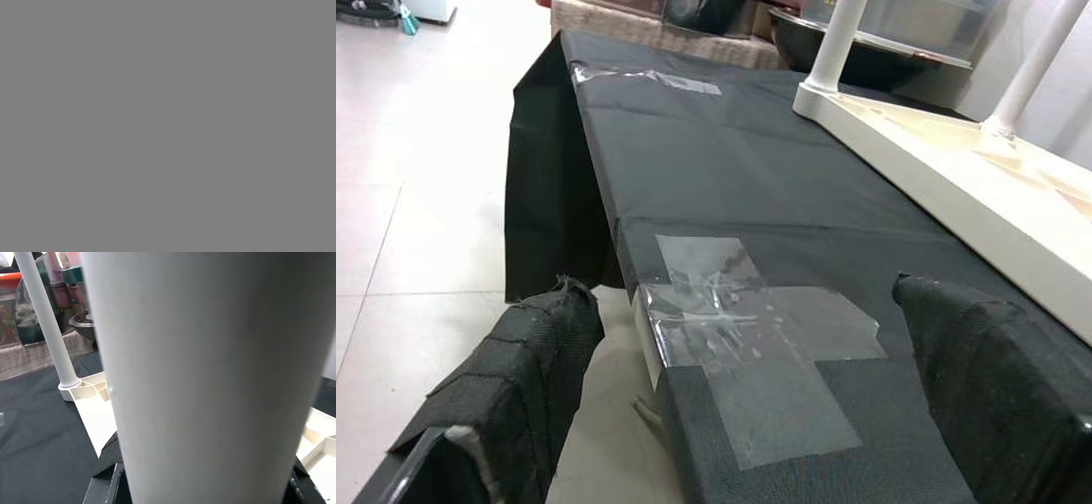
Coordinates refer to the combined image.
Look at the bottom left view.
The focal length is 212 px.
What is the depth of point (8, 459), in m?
0.366
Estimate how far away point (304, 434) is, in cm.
32.3
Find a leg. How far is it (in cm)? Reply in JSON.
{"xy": [209, 368], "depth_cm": 4.5}
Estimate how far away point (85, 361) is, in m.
0.666
